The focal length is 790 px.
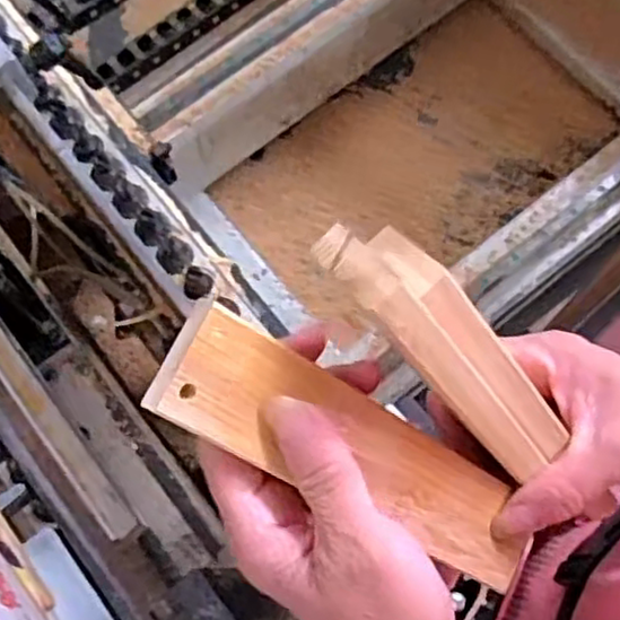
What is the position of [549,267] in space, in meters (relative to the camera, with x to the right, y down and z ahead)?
(0.366, -0.065, 1.227)

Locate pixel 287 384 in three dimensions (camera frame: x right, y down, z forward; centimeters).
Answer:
(-0.8, 2.7, 28.0)

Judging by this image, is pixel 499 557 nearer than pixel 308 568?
No

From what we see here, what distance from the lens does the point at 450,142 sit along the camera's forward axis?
5.261 feet

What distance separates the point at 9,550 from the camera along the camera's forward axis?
1.218ft

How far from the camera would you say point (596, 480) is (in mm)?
325

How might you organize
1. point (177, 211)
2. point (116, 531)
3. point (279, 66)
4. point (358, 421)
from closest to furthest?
1. point (358, 421)
2. point (116, 531)
3. point (177, 211)
4. point (279, 66)

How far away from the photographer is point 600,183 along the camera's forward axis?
1.253m

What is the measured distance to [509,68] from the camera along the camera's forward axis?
1620 mm

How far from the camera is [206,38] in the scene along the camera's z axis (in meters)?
1.483

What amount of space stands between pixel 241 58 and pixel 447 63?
20.02 inches

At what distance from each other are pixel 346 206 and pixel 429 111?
0.256 meters

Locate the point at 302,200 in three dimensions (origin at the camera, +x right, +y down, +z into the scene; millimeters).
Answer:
(-17, -216, 1564)

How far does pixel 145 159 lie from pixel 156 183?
3.3cm

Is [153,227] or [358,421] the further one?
[153,227]

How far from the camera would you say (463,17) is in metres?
1.584

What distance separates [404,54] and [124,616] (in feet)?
4.486

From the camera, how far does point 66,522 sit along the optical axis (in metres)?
0.469

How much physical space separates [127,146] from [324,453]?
51.0 centimetres

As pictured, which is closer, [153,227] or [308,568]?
[308,568]

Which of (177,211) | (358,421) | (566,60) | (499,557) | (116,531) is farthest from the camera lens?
(566,60)

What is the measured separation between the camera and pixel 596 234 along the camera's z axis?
1.219 metres

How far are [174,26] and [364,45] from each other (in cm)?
35.5
